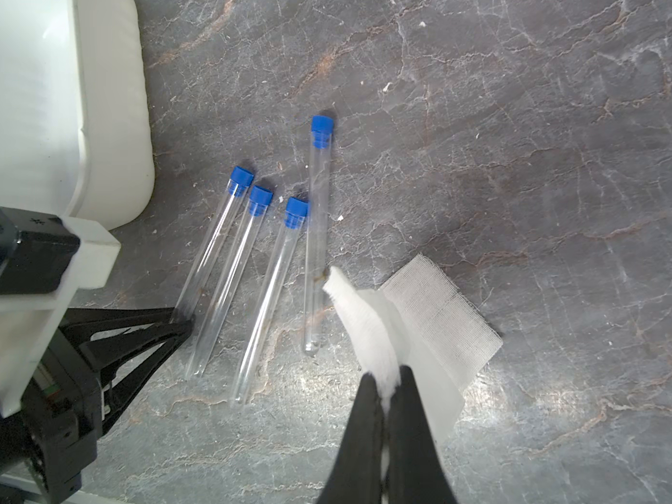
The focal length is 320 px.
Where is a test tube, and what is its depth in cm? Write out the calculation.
Location: (298, 207)
Edges: (236, 403), (299, 199)
Span in the image = √((299 − 236)² + (403 − 199)²) = 214 px
Real span ≈ 16.0 cm
Distance = focal length × real span ÷ span in the image = 320 × 16.0 ÷ 214 = 23.9 cm
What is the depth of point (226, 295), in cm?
26.6
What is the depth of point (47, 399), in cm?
17.4
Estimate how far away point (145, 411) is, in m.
0.284
